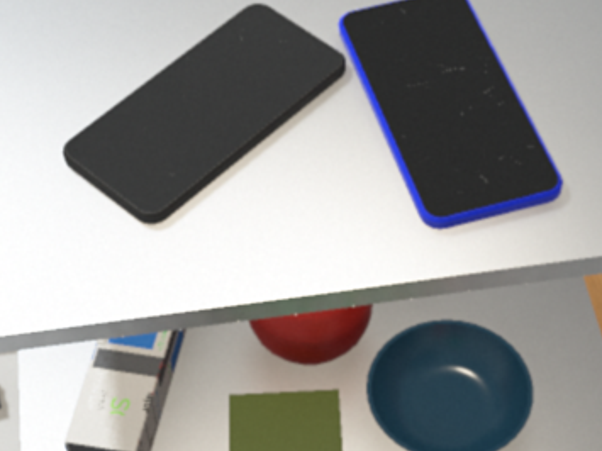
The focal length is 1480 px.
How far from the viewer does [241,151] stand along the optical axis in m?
0.723

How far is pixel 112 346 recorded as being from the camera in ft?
3.061

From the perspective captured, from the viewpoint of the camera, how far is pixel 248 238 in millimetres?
699

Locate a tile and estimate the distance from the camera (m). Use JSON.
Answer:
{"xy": [285, 443], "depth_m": 0.923}

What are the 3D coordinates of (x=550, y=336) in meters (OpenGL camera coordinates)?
(0.165, -0.073, -0.973)

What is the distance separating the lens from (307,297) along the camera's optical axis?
0.680 meters

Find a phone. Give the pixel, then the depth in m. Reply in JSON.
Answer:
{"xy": [204, 112], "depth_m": 0.737}

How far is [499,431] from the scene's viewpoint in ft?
3.015

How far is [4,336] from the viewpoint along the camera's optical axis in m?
0.670

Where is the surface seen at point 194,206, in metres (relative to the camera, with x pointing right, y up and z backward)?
(-0.051, 0.009, -0.712)

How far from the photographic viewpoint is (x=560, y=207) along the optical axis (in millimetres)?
705

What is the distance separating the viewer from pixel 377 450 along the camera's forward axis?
36.40 inches
